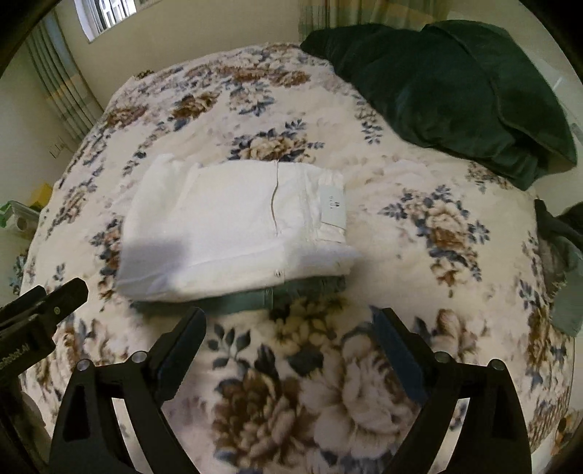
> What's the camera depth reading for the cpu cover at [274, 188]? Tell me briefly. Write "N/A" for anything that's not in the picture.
N/A
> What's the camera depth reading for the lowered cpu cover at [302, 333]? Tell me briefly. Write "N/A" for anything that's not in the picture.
N/A
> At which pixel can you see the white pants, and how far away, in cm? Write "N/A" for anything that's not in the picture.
[233, 225], 26.8 centimeters
